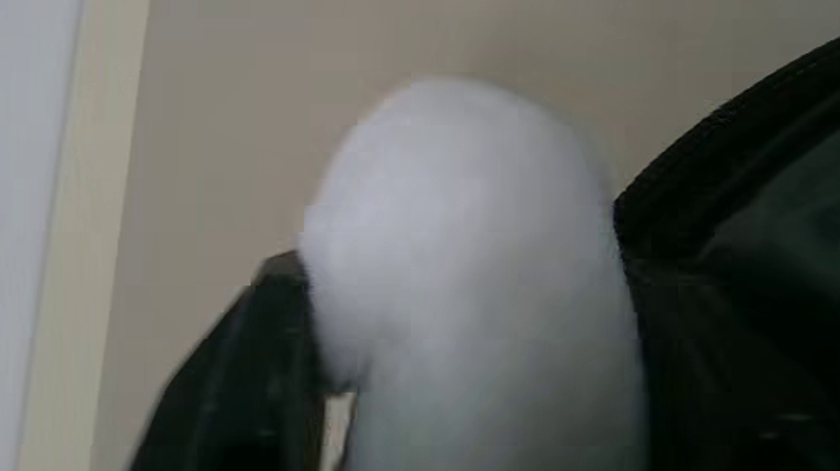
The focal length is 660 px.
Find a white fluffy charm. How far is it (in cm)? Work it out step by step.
Location: (471, 306)
Edges: (324, 360), (632, 309)
Apparent size = sqrt((632 - 324)^2 + (360 - 309)^2) = 312 px
Actual size: about 3.5 cm
Depth = focal length * actual size / apparent size = 660 * 3.5 / 312 = 7.4 cm
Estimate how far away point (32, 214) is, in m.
0.55
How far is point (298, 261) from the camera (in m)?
0.08
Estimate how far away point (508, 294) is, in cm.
7.0
